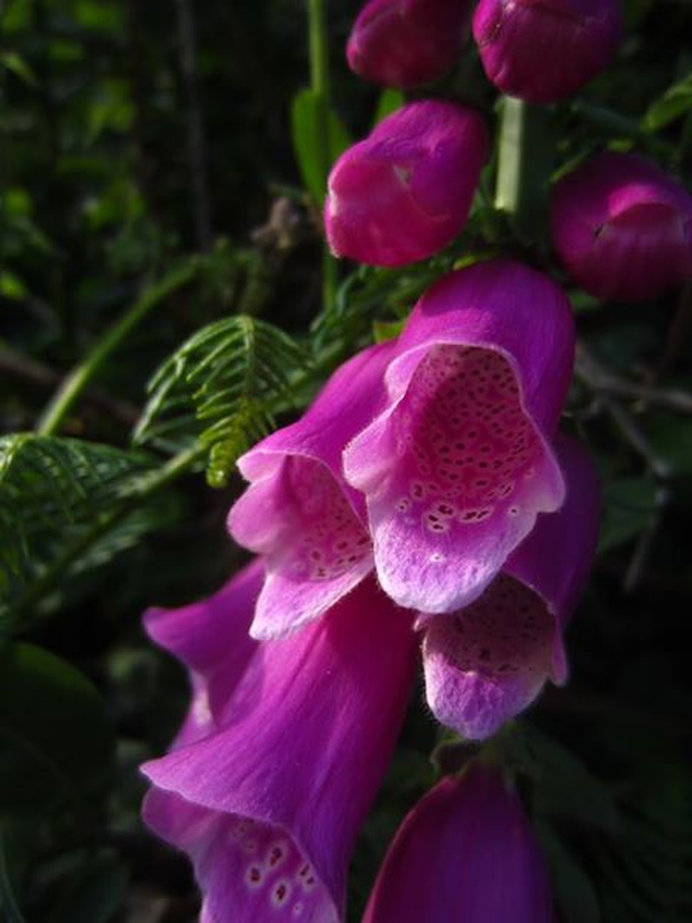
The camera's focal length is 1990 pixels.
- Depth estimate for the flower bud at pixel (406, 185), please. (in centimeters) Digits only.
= 24.2
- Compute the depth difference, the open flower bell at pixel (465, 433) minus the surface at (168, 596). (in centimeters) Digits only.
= -12.5
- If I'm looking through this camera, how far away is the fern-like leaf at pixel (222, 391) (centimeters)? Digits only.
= 25.7
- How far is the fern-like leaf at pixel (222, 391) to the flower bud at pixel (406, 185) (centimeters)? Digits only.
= 3.7
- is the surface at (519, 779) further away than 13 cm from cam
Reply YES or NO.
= YES.
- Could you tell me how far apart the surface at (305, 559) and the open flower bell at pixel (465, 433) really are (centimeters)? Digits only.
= 2.6
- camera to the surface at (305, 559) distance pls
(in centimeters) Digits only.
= 25.1
